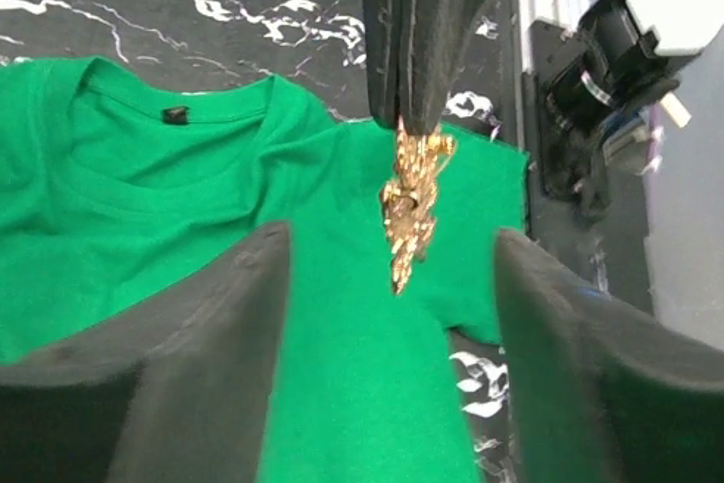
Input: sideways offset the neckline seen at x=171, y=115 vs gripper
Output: left 15.7cm
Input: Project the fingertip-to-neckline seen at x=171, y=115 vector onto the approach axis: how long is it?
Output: around 22.9cm
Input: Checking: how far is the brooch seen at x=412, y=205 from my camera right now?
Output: around 14.2cm
